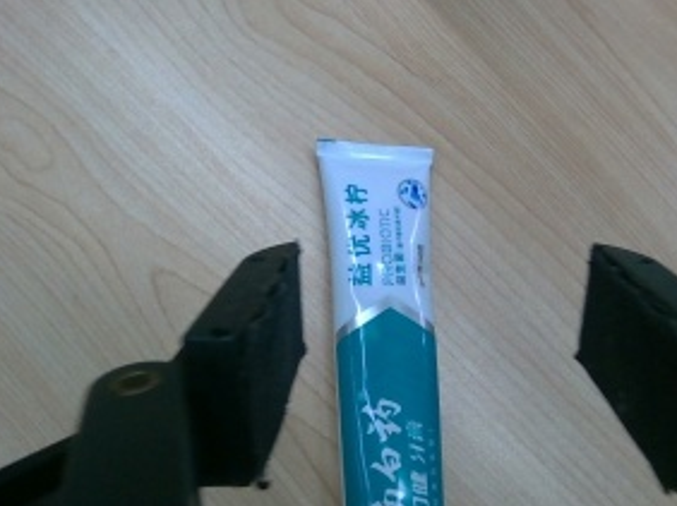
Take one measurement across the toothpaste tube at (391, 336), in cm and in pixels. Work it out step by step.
Real size ≈ 3.3 cm
Opposite edges: (337, 338), (433, 335)
Apparent size = √((433 - 337)² + (338 - 335)²) = 96 px
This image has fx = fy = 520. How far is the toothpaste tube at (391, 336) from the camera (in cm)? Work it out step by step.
Distance from the camera = focal length × real size / apparent size = 520 × 3.3 / 96 = 17.9 cm
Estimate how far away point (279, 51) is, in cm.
21.4
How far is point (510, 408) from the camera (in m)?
0.198
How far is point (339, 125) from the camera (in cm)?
21.2
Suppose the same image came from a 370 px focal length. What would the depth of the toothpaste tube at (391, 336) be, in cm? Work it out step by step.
Distance from the camera = focal length × real size / apparent size = 370 × 3.3 / 96 = 12.7 cm
